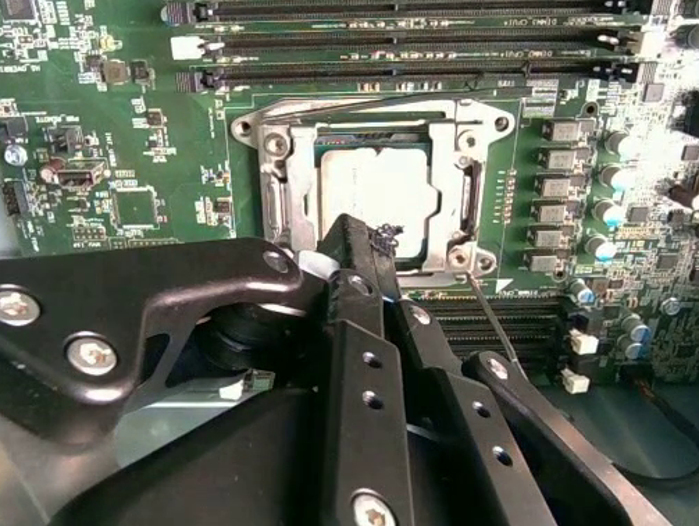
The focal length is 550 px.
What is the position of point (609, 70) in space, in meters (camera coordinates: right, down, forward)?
(0.087, -0.065, 0.192)

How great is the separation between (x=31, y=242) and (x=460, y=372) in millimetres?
186

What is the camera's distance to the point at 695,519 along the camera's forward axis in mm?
195

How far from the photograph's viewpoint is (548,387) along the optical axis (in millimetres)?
254

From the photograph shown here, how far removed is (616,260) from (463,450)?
176mm

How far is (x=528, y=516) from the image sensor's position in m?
0.072

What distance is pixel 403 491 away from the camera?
6.8 centimetres

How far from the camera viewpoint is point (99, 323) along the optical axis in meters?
0.076

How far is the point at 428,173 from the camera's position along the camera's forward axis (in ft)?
0.675

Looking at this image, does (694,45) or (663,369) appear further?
(663,369)

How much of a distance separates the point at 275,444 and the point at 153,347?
2.9cm

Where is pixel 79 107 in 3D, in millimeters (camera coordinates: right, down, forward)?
(-98, -56, 195)

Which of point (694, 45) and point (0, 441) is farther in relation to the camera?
point (694, 45)

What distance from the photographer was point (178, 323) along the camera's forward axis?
93 millimetres

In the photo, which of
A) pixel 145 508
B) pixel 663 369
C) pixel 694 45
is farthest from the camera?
pixel 663 369

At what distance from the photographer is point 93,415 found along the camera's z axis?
6.7 cm

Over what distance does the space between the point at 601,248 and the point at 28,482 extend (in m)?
0.210

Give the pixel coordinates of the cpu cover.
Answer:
[277,187]
